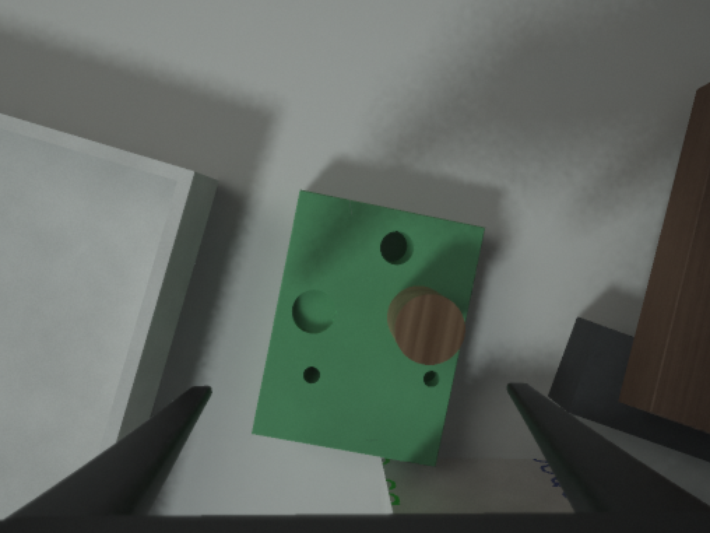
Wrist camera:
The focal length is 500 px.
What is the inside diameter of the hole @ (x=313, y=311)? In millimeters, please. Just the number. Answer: 18
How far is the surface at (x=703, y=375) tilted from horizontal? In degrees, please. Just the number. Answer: 10
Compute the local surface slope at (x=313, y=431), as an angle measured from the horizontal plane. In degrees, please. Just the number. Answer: 0
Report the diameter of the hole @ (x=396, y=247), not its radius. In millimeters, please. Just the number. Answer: 14
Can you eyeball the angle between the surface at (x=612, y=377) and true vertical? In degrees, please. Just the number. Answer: 90
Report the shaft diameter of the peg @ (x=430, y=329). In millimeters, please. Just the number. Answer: 26
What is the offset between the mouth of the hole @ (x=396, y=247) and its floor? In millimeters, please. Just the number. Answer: 18
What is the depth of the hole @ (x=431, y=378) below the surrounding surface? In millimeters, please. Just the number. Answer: 8
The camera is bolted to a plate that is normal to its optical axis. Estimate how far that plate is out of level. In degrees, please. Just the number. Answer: 6
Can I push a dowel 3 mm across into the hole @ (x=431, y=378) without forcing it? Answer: yes
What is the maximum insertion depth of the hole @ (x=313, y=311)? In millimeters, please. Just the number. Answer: 5
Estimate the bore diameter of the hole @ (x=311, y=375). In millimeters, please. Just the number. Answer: 7
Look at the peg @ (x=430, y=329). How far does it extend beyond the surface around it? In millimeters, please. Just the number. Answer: 24
